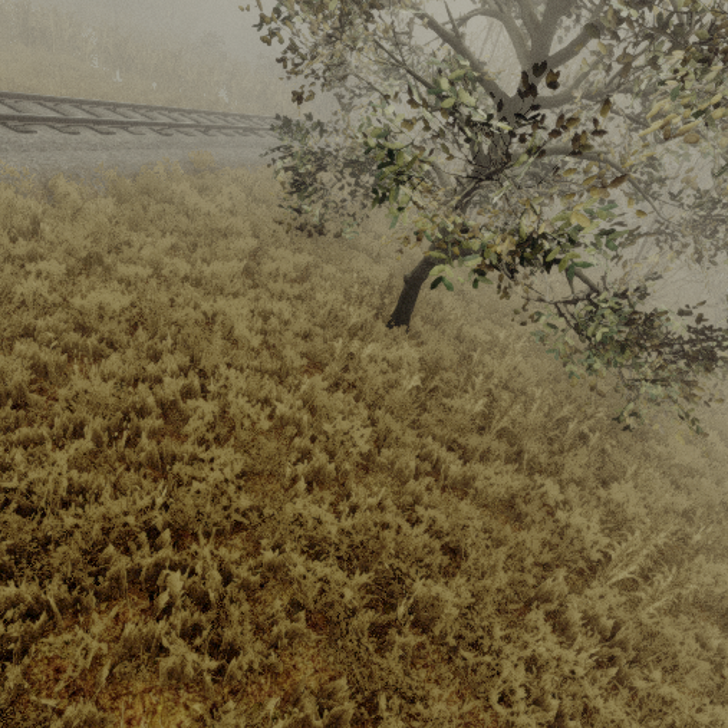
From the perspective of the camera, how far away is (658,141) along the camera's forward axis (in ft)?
23.8

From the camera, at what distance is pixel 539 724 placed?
13.4 ft

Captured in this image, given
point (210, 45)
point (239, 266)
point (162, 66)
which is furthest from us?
point (210, 45)

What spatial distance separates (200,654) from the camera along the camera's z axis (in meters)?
3.64

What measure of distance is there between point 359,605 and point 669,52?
6031 mm

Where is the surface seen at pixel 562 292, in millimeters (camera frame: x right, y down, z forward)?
(5649, -2089, 13117)

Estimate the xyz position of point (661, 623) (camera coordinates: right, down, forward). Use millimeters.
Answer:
(2895, 2520, 4646)

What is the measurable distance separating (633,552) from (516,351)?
4.24m

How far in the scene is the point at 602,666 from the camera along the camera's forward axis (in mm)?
4777

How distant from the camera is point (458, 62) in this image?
137 inches

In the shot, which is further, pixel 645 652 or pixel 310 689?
pixel 645 652

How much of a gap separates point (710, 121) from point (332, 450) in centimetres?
460

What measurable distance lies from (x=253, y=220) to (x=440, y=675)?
9.04 metres

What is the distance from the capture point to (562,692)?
4.13 meters

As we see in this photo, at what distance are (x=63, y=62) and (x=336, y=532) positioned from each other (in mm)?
21615

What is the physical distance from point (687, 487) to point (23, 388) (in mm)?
9533

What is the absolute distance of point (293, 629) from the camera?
3.89 metres

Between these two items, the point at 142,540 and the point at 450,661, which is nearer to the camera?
the point at 142,540

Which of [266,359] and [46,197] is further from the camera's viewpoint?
[46,197]

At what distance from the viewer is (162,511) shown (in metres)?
4.04

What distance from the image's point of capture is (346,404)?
6.15 m

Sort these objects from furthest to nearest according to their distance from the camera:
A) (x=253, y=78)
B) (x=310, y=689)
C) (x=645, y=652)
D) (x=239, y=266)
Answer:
(x=253, y=78)
(x=239, y=266)
(x=645, y=652)
(x=310, y=689)

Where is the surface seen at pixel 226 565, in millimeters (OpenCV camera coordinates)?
(-1186, 1710, 4010)
